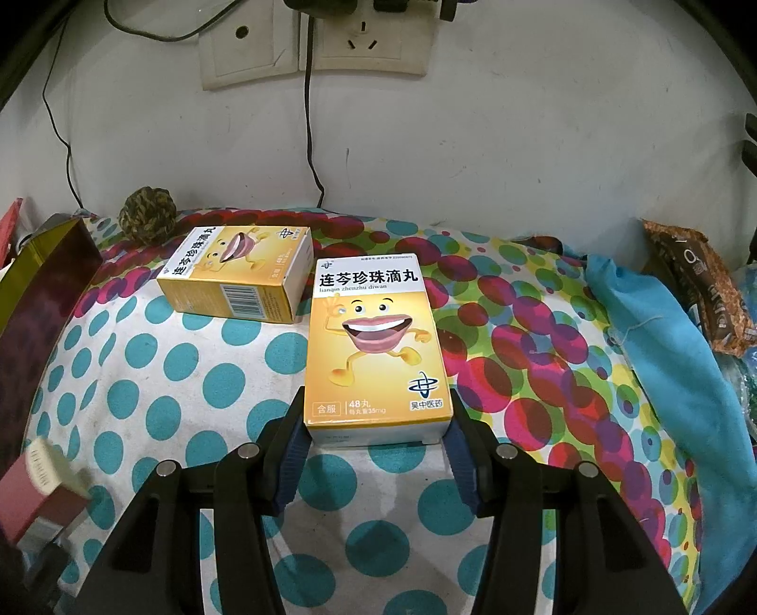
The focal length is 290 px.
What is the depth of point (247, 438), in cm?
11.1
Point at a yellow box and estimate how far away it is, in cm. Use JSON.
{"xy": [374, 346], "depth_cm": 11.0}
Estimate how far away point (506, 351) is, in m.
0.146
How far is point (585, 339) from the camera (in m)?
0.155
